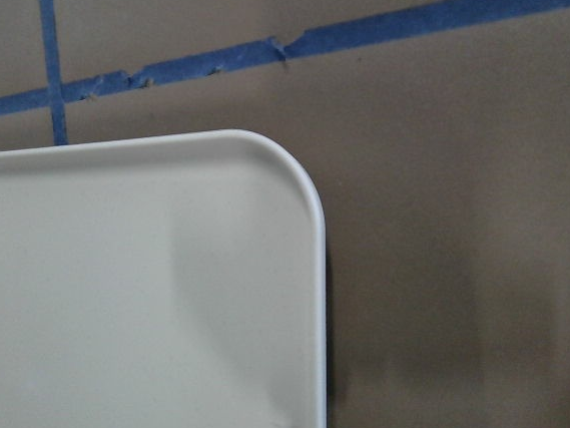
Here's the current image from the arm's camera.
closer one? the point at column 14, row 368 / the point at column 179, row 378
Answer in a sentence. Of the two, the point at column 14, row 368 and the point at column 179, row 378, the one nearest the camera is the point at column 179, row 378.
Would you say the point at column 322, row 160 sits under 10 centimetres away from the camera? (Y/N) N
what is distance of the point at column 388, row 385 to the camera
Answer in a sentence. The depth of the point at column 388, row 385 is 17.5 centimetres.
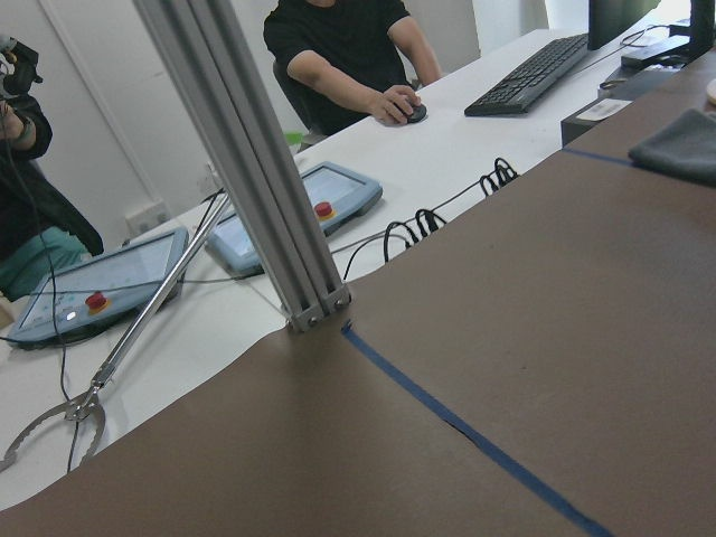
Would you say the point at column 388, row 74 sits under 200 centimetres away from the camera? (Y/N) Y
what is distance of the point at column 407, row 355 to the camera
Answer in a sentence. The depth of the point at column 407, row 355 is 46.3 centimetres.
